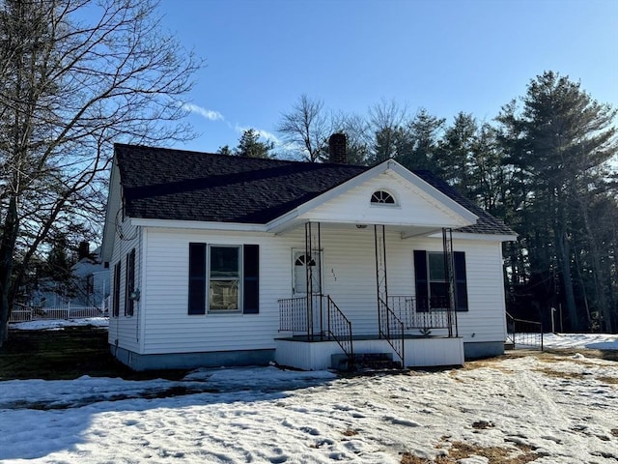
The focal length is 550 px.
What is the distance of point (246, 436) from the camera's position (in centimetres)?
579

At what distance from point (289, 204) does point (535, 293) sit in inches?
1088

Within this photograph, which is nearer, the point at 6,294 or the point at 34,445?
the point at 34,445

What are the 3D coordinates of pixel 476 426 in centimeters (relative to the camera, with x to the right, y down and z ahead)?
(194, 225, 631)

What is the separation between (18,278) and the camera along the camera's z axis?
20.2 meters

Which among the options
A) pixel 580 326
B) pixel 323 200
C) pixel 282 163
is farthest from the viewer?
pixel 580 326

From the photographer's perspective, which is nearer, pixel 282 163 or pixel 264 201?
pixel 264 201

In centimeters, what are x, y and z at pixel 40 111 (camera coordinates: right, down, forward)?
(-524, -234, 1062)

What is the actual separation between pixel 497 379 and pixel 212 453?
6.48 m

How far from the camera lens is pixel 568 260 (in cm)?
3528

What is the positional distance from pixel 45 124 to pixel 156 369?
544 centimetres

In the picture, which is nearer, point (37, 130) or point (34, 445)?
point (34, 445)

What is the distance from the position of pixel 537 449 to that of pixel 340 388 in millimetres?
3837

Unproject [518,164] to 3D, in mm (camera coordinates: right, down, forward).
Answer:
(14833, -4762, 38688)

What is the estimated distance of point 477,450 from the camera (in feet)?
17.7

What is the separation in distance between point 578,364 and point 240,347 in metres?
7.53

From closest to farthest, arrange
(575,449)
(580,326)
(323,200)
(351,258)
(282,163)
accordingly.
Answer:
(575,449) < (323,200) < (351,258) < (282,163) < (580,326)

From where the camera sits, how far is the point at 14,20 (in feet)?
29.8

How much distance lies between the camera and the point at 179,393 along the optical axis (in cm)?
865

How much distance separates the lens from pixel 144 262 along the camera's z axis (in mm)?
11758

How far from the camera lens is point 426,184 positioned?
11.9 metres

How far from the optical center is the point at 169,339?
38.9 feet

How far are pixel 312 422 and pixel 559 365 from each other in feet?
25.7
